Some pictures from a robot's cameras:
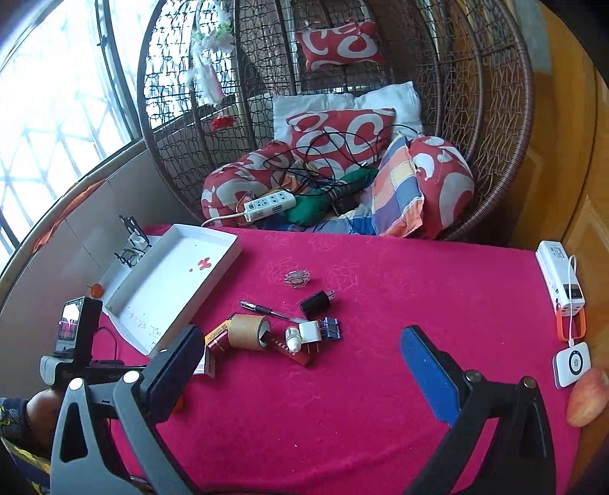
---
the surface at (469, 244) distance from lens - 15 inches.
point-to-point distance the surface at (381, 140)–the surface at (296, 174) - 12 inches.
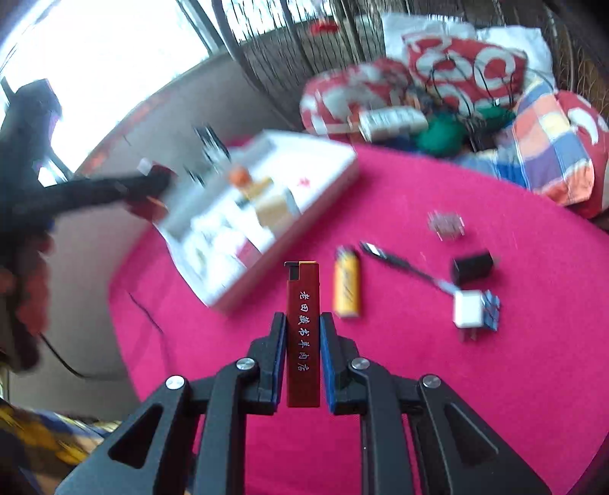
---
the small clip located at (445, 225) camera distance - 9 inches.
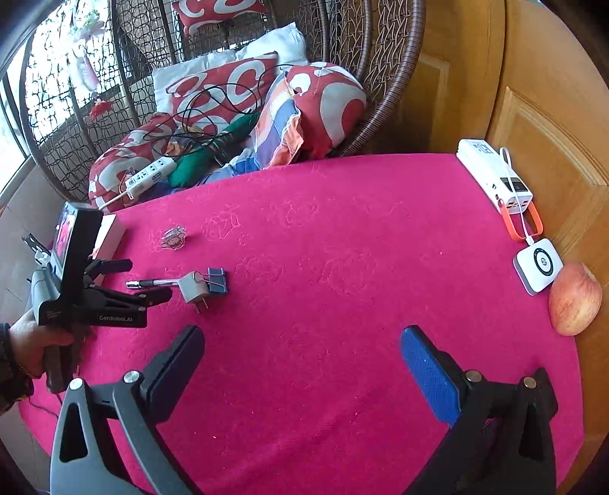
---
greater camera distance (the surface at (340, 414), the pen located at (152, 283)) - The pen located at (152, 283).
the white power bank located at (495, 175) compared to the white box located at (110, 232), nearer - The white power bank.
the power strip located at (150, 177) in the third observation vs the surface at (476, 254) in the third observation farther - The power strip located at (150, 177) in the third observation.
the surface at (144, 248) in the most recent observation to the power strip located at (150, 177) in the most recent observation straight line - 8 inches.
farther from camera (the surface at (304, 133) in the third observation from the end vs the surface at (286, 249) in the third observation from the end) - The surface at (304, 133) in the third observation from the end.
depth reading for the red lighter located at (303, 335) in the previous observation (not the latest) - 4 inches.
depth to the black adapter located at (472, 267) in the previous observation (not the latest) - 7 inches.
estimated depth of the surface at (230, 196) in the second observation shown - 18 inches.
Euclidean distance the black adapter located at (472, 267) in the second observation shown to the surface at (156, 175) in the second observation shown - 11 inches.
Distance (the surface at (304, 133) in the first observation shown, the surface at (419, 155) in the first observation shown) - 19 inches.
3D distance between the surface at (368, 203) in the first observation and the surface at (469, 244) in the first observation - 11 inches.
